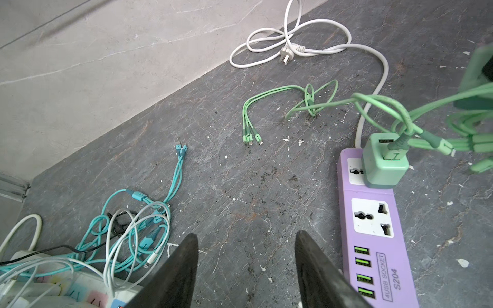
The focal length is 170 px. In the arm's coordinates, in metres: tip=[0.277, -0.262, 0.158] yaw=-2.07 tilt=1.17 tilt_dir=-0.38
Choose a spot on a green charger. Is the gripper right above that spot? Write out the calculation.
Green charger: pixel (384, 165)
Spot straight below the gripper: (278, 272)
Offset right in the picture ~ 0.119 m
Offset up in the picture ~ 0.068 m
Picture right, in the arm's axes = (cos(yaw), sin(yaw)) = (cos(-2.07), sin(-2.07)) = (-0.479, -0.878)
Picture up, in the arm's axes = (-sin(yaw), cos(yaw)) = (0.878, -0.479)
Move = offset right * picture right + offset up * picture up = 0.119 * (-0.479, -0.878) + 0.068 * (0.878, -0.479) = (0.003, -0.137) m
Target = tip + move = (0.277, -0.262) + (0.003, -0.137) = (0.280, -0.399) m
Distance to move = sqrt(0.003**2 + (-0.137)**2) = 0.137 m
Lined up (within 0.02 m)? 0.137 >= 0.02, so no
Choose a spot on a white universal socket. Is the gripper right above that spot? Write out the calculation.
White universal socket: pixel (371, 217)
Spot straight below the gripper: (278, 272)
Offset right in the picture ~ 0.108 m
Offset up in the picture ~ 0.040 m
Picture right, in the arm's axes = (cos(yaw), sin(yaw)) = (cos(-2.07), sin(-2.07)) = (-0.479, -0.878)
Picture up, in the arm's axes = (-sin(yaw), cos(yaw)) = (0.878, -0.479)
Move = offset right * picture right + offset up * picture up = 0.108 * (-0.479, -0.878) + 0.040 * (0.878, -0.479) = (-0.017, -0.114) m
Target = tip + move = (0.277, -0.262) + (-0.017, -0.114) = (0.260, -0.376) m
Distance to move = sqrt((-0.017)**2 + (-0.114)**2) = 0.115 m
Lined up (within 0.02 m)? 0.115 >= 0.02, so no
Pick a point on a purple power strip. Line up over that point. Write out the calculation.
Purple power strip: pixel (402, 256)
Spot straight below the gripper: (278, 272)
Offset right in the picture ~ 0.119 m
Offset up in the picture ~ 0.006 m
Picture right, in the arm's axes = (cos(yaw), sin(yaw)) = (cos(-2.07), sin(-2.07)) = (-0.479, -0.878)
Picture up, in the arm's axes = (-sin(yaw), cos(yaw)) = (0.878, -0.479)
Move = offset right * picture right + offset up * picture up = 0.119 * (-0.479, -0.878) + 0.006 * (0.878, -0.479) = (-0.052, -0.107) m
Target = tip + move = (0.277, -0.262) + (-0.052, -0.107) = (0.225, -0.369) m
Distance to move = sqrt((-0.052)**2 + (-0.107)**2) = 0.119 m
Lined up already (within 0.02 m)? 0.119 >= 0.02, so no
